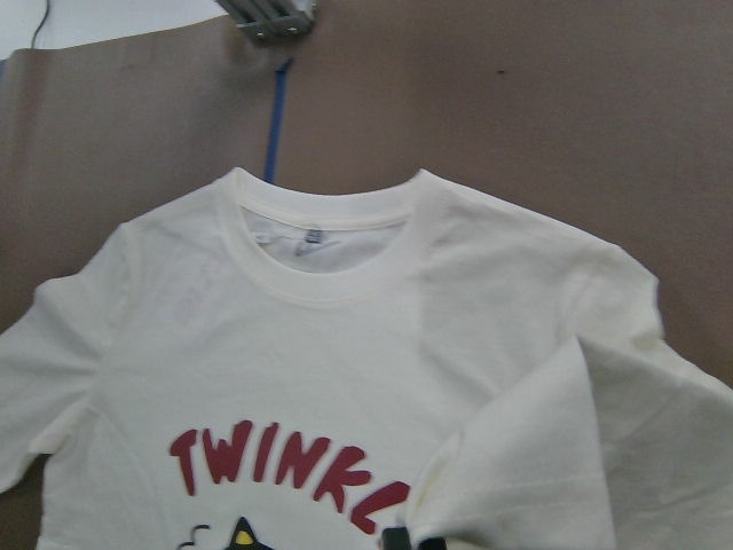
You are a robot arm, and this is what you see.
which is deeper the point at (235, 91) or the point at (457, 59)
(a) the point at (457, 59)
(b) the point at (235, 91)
b
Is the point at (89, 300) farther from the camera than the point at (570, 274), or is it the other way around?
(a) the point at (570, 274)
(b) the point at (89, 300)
b
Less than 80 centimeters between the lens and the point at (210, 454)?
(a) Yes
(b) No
a
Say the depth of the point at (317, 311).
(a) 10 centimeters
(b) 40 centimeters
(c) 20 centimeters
b
